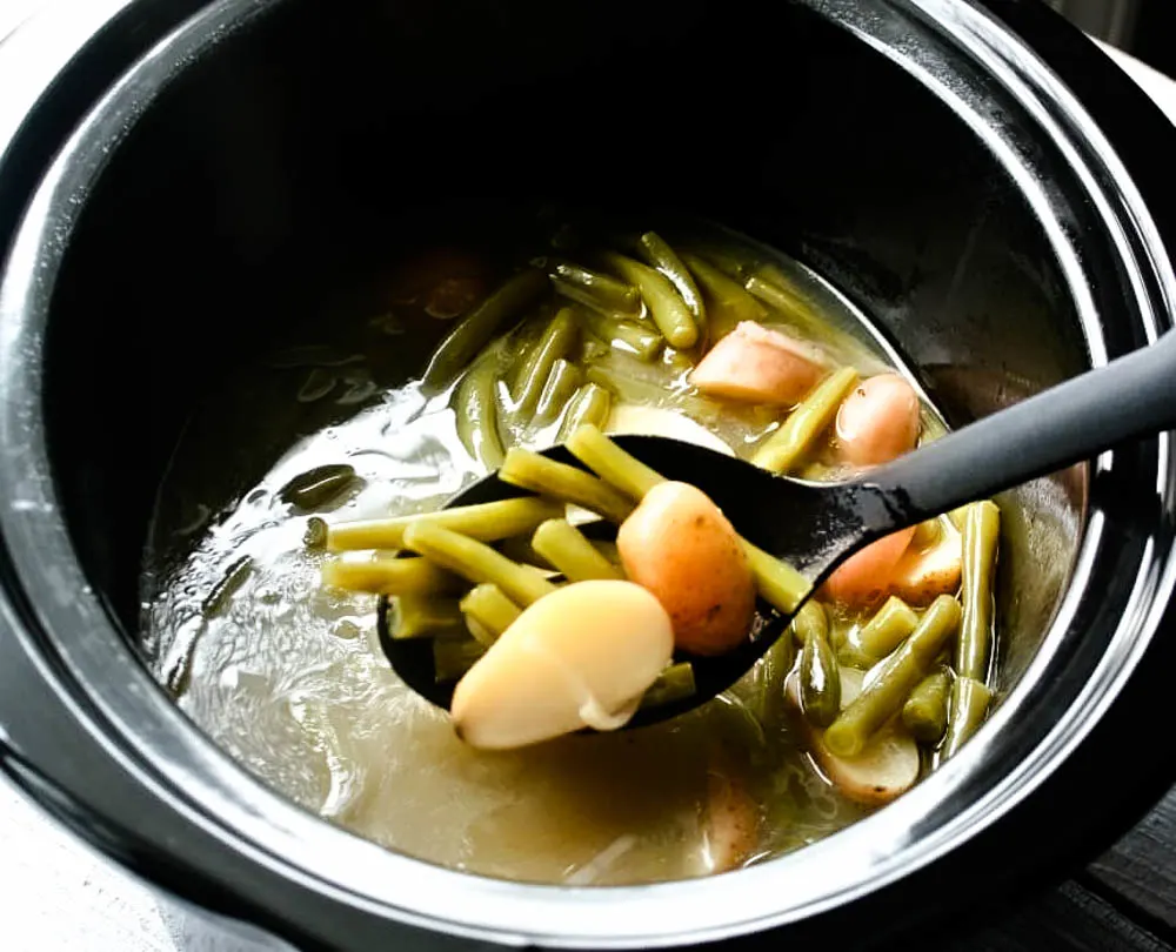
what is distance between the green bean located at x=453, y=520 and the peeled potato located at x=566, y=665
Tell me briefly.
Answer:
Around 0.052m, point to point.
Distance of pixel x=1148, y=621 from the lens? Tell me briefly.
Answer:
Maybe 0.385m.
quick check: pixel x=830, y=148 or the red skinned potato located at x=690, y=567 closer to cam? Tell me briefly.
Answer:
It looks like the red skinned potato located at x=690, y=567 is nearer.
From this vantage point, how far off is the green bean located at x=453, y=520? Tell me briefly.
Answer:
I'd estimate 0.434m.
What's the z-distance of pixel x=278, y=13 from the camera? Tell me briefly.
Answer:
I'd estimate 0.484m.
